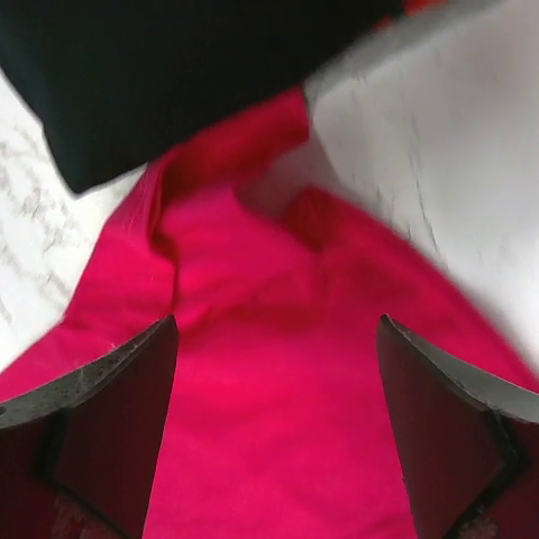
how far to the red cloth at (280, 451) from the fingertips 5 inches
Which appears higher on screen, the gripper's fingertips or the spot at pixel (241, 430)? the gripper's fingertips
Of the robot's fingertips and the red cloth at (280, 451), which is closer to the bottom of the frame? the red cloth at (280, 451)
